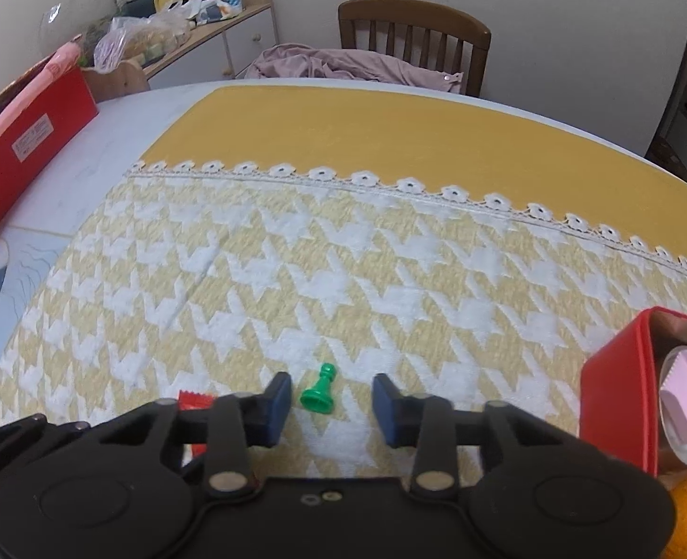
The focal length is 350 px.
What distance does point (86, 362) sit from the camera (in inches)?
7.43

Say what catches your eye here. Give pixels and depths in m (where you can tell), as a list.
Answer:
- red box [34, 137]
- red open-topped container [619, 392]: 0.126 m
- cluttered sideboard [228, 28]: 0.659 m

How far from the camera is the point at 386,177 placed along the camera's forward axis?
273mm

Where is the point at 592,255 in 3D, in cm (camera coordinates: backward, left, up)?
(-22.2, -19.3, 2.1)

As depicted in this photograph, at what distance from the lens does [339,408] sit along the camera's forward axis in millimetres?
172

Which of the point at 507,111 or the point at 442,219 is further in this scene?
the point at 507,111

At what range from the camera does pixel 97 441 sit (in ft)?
0.195

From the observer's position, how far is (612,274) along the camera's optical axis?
21.1 centimetres

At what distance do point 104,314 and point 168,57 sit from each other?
0.575 m

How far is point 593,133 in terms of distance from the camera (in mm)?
878

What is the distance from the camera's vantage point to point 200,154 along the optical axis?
1.033 feet

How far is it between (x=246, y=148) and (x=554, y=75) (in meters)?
1.000

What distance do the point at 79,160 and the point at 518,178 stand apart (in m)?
0.526

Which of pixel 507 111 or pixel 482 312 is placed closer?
pixel 482 312

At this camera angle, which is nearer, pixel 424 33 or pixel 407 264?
pixel 407 264

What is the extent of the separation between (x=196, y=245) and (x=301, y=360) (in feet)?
0.392

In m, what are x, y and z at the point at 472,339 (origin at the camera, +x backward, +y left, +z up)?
(-0.190, -0.074, -0.034)

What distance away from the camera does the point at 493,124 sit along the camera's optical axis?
0.324 m
